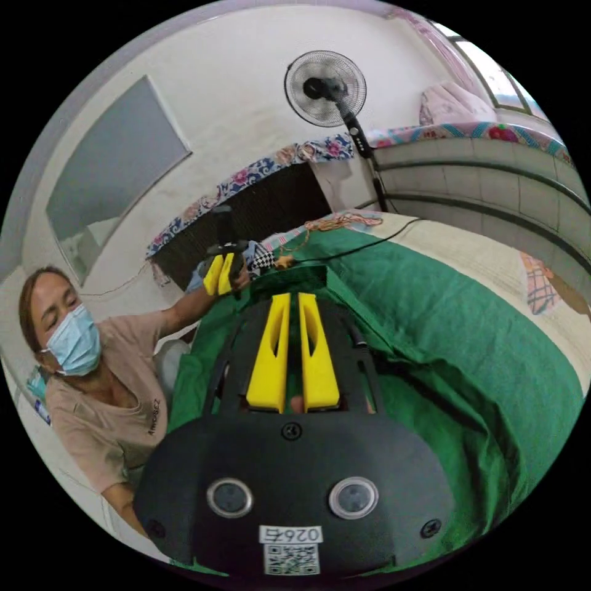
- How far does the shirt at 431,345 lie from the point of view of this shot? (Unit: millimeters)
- I'd estimate 219 millimeters.
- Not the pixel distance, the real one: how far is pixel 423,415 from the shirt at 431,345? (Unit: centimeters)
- Approximately 11.5 centimeters.
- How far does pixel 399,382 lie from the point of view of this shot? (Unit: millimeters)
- I'd say 199 millimeters.
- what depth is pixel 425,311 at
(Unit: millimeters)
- It's about 261 millimeters away.
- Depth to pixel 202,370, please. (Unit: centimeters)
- 43.4 centimeters.
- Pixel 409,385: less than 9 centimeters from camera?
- No.
